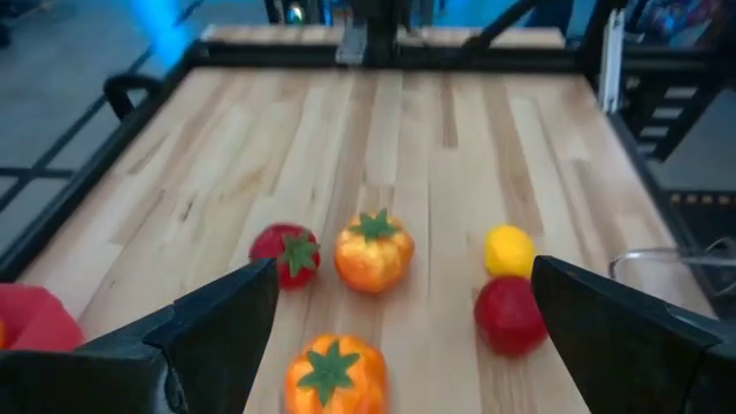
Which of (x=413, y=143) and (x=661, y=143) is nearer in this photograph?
(x=413, y=143)

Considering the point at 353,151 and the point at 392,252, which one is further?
the point at 353,151

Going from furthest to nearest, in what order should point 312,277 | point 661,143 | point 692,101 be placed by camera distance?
1. point 661,143
2. point 692,101
3. point 312,277

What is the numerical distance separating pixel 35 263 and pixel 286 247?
31.1cm

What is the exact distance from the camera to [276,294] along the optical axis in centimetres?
10.5

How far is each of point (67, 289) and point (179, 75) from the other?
0.44 metres

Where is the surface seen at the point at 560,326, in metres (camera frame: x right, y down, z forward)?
(0.048, 0.029, 0.093)

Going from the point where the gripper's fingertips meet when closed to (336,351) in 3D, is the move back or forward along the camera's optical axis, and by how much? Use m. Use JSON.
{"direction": "forward", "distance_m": 0.176}

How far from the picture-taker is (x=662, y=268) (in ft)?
1.28

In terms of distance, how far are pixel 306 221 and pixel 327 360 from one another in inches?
7.86

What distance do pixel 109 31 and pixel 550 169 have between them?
140.38 inches

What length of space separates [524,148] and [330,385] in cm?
41.9

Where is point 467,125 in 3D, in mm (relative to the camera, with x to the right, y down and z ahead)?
(146, -129, 567)

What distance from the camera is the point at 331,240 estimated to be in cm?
42.6

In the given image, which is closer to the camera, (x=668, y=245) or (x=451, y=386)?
(x=451, y=386)

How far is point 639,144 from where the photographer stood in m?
0.73

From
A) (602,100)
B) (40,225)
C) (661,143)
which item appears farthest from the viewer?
(661,143)

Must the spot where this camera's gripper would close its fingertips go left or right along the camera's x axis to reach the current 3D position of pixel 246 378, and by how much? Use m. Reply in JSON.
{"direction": "left", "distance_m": 0.039}

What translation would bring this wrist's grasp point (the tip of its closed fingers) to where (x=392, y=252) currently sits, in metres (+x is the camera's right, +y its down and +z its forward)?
(0.010, 0.020, 0.236)

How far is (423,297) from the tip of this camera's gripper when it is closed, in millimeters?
278

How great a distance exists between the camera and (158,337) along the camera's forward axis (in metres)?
0.06

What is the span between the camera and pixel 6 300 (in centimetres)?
32.3

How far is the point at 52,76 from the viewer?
2.44m

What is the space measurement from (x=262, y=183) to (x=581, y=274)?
17.80 inches

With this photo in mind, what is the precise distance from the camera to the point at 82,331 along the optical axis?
36.0 centimetres

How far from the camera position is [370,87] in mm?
644

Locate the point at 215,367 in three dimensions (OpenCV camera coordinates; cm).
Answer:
(-3.1, 3.1, 7.2)
